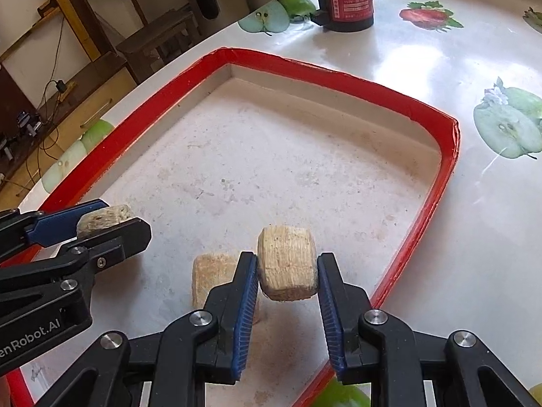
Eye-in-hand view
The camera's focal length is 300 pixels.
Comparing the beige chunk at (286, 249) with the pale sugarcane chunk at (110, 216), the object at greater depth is the pale sugarcane chunk.
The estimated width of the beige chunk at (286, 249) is 22 mm.
